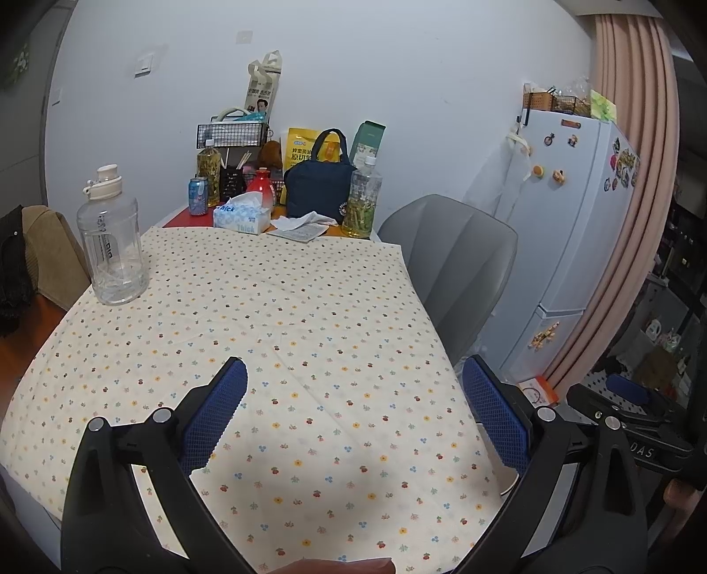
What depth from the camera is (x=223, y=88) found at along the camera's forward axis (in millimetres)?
789

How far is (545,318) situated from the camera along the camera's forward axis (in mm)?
953

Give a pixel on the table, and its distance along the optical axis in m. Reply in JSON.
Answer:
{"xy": [274, 318], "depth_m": 0.410}

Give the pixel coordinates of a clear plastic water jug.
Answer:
(113,247)

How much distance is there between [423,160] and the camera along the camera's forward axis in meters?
1.09

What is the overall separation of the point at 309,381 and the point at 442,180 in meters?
1.12

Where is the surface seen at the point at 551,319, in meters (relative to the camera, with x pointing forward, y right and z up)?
(0.974, 0.886, -0.162)

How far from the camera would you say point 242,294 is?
1.457ft

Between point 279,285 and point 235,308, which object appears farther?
point 279,285

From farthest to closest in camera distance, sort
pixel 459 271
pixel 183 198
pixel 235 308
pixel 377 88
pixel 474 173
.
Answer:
pixel 474 173 > pixel 183 198 > pixel 377 88 > pixel 459 271 > pixel 235 308

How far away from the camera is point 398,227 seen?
2.949 ft

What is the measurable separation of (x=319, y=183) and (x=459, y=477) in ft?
2.51

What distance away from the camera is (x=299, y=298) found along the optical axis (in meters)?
0.47

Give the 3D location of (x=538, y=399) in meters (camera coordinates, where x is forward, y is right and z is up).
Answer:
(1.099, 0.984, -0.623)

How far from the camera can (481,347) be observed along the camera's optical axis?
1258 millimetres

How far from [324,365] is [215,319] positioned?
0.18m

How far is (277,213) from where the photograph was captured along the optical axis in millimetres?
827

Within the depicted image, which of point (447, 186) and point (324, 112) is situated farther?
point (447, 186)

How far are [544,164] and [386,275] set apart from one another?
0.96m
